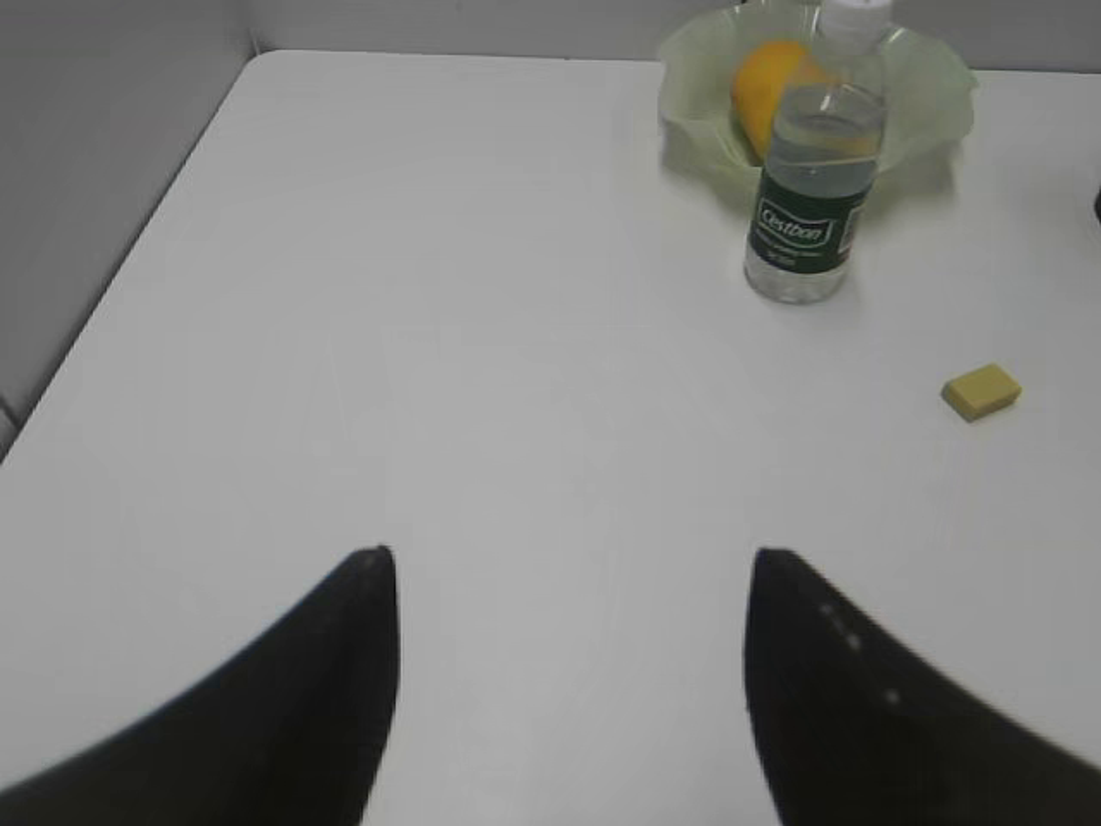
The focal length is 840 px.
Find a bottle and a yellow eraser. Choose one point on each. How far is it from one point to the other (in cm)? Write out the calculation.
Bottle: at (831, 112), depth ≈ 41.7 cm
Yellow eraser: at (988, 388), depth ≈ 43.7 cm
Difference in the image plane ≈ 16.0 cm
Depth difference = 43.7 − 41.7 = 2.0 cm
Total distance = √(difference in the image plane² + depth difference²) = √(16.0² + 2.0²) = 16.1 cm
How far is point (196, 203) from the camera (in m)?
0.57
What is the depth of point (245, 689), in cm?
8.1
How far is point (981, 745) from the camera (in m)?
0.07
